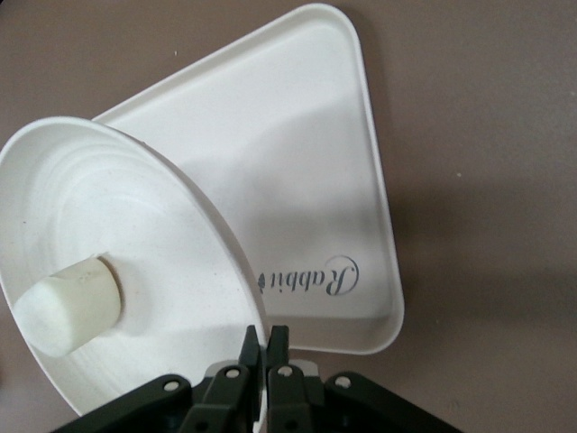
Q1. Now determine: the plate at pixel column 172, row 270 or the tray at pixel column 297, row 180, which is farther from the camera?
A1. the tray

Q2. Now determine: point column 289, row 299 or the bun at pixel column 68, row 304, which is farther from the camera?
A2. point column 289, row 299

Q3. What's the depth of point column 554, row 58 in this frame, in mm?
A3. approx. 162 mm

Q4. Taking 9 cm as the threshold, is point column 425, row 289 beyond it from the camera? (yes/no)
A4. yes

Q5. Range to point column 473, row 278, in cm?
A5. approx. 19.5 cm

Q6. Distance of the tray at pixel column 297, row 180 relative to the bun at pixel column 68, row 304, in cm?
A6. approx. 15.5 cm

